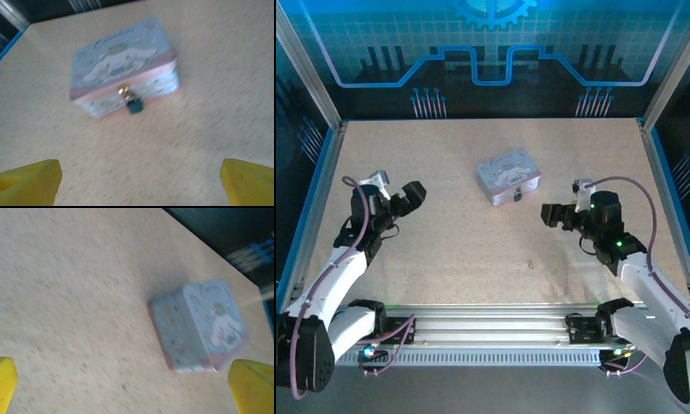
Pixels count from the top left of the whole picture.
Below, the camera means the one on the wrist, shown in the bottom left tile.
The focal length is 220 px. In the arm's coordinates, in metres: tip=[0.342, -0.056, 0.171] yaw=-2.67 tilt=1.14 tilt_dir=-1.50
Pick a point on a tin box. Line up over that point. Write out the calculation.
Tin box: pixel (199, 324)
Spot straight below the gripper: (13, 390)
Gap right in the image ≈ 0.212 m
Gap up in the image ≈ 0.096 m
Image right, in the arm's axes = (cos(yaw), sin(yaw)) = (cos(-2.67), sin(-2.67)) = (-0.891, -0.454)
Image up, in the arm's axes = (-sin(yaw), cos(yaw)) = (0.454, -0.891)
Move = gap right × image right + gap up × image up = 0.212 × (-0.891, -0.454) + 0.096 × (0.454, -0.891) = (-0.145, -0.182) m
Goal = tip + move = (0.342, -0.056) + (-0.145, -0.182) = (0.197, -0.238) m
Length of the move = √((-0.145)² + (-0.182)²) = 0.233 m
Lined up before the move (within 0.02 m)? 0.233 ≥ 0.02, so no
